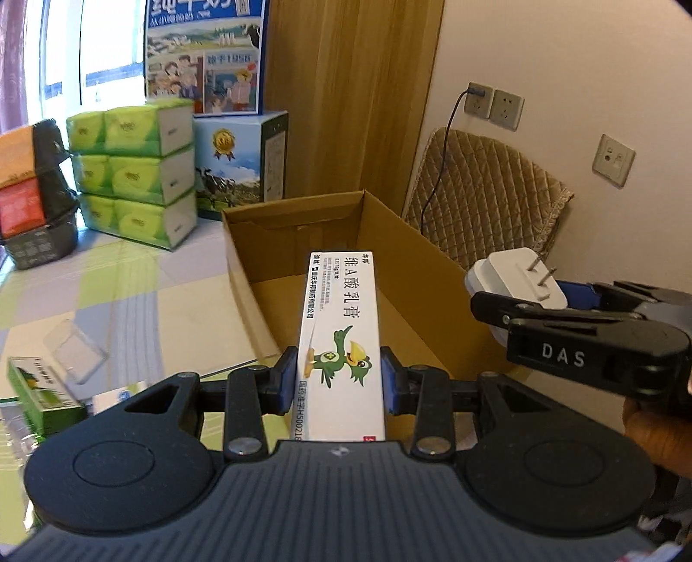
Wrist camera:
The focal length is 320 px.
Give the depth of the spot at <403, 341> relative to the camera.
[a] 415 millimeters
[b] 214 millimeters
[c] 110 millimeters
[a] 415 millimeters

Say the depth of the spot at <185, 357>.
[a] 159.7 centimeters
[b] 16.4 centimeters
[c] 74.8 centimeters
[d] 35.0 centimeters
[d] 35.0 centimeters

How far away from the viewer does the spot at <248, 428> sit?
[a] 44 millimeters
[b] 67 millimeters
[b] 67 millimeters

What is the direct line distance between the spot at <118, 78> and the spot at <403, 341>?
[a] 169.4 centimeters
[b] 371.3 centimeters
[a] 169.4 centimeters

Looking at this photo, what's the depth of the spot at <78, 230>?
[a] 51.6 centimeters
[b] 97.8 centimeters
[a] 51.6 centimeters

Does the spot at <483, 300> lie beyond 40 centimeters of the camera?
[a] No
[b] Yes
[a] No

